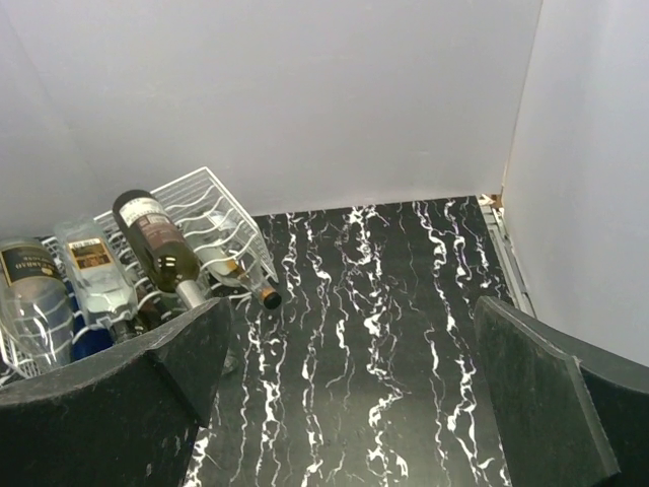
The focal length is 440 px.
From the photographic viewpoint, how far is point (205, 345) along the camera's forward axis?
12.7 centimetres

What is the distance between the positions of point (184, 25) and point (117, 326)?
45.2 cm

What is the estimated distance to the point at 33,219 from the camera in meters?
0.950

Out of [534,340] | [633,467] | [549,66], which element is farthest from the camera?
[549,66]

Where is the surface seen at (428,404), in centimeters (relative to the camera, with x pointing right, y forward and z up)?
(14.8, 61.2, -22.9)

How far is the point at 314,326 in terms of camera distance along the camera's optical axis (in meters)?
0.726

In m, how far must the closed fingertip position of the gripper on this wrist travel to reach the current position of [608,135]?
0.430

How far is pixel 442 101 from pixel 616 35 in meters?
0.346

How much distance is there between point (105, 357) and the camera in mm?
94

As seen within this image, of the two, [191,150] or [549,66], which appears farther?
[191,150]

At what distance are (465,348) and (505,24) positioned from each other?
1.629 ft

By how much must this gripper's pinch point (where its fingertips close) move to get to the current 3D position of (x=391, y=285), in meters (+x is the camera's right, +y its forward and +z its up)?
(0.109, 0.612, -0.053)

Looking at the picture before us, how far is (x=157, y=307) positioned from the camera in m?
0.680

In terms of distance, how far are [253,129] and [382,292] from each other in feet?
1.216

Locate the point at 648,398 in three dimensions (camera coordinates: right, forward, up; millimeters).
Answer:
(45, 58, -22)

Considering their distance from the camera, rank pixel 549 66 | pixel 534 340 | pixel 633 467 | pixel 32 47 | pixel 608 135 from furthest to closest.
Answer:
pixel 32 47, pixel 549 66, pixel 608 135, pixel 534 340, pixel 633 467

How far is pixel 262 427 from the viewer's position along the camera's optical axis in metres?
0.623

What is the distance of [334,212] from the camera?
907 millimetres

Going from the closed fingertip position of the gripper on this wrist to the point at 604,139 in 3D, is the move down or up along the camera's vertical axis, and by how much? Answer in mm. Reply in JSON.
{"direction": "up", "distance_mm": 132}

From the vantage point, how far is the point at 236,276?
0.791 m

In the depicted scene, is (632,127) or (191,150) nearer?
(632,127)

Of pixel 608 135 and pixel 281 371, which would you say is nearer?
pixel 608 135

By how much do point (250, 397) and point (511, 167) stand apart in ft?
1.995

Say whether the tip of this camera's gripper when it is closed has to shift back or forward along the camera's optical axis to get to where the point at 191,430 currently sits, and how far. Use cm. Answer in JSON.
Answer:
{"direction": "back", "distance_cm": 3.1}

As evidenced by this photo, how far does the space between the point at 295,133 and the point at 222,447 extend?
0.526m

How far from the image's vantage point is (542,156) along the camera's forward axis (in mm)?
636

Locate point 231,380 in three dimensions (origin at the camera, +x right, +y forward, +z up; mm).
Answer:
(-140, 680, -210)
